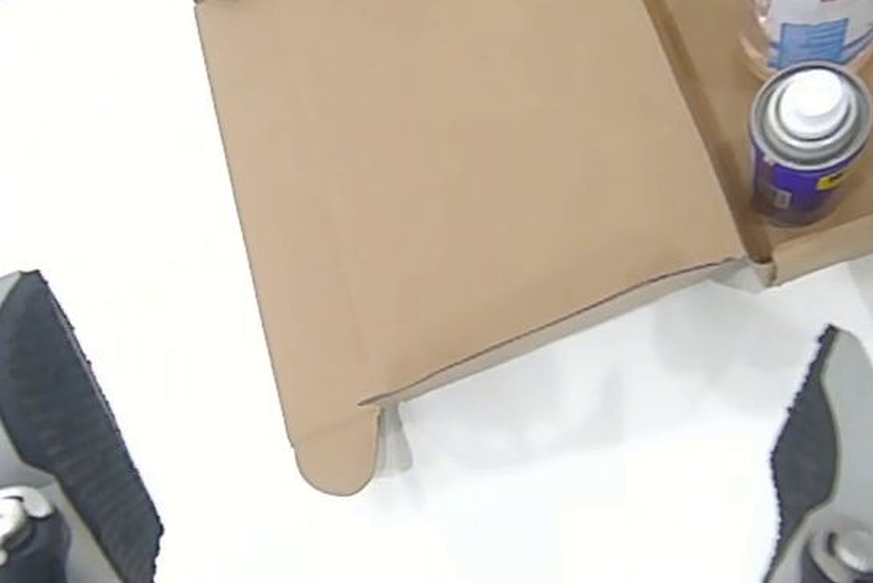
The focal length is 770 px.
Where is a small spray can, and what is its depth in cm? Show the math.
Position in the image: (811, 120)
Opposite edges: (750, 144), (865, 144)
Size in pixels = 865 - 750 = 115 px
Real size ≈ 4.1 cm
Depth = focal length · real size / size in pixels = 770 · 4.1 / 115 = 27.5 cm
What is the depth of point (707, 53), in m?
0.40
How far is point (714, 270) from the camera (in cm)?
32.9
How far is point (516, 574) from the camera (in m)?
0.40
